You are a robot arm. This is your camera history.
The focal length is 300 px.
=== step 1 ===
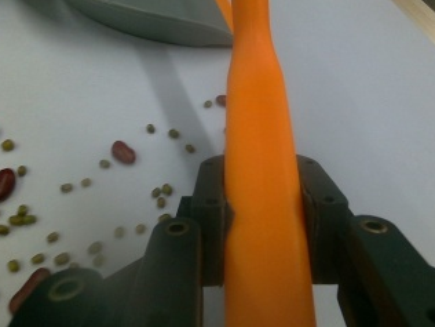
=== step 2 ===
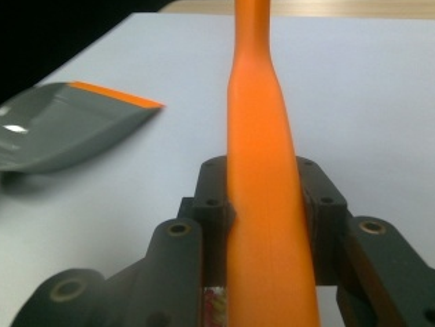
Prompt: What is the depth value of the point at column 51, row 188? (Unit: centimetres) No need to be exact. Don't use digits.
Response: Twenty-eight centimetres.

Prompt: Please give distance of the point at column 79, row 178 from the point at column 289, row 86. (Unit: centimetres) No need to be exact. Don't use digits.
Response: Twenty-one centimetres.

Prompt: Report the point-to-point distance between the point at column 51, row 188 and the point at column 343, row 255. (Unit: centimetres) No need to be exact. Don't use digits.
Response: Twenty-seven centimetres.

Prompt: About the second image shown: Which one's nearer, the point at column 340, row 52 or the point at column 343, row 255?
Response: The point at column 343, row 255.

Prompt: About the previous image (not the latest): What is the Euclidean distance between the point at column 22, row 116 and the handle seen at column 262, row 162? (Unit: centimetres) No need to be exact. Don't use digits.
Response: Fourteen centimetres.

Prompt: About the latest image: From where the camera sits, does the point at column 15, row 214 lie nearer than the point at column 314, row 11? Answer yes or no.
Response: Yes.

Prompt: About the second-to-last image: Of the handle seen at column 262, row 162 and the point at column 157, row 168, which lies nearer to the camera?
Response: The handle seen at column 262, row 162.

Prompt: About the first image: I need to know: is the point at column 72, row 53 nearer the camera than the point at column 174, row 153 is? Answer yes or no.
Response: No.

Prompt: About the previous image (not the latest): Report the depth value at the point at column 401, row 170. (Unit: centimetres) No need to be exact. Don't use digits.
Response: Eighteen centimetres.

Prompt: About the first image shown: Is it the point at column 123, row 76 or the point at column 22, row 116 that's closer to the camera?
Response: The point at column 22, row 116.

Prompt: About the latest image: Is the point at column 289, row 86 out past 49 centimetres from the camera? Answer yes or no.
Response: No.

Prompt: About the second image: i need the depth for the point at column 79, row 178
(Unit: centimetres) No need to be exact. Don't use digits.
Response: Twenty-eight centimetres.

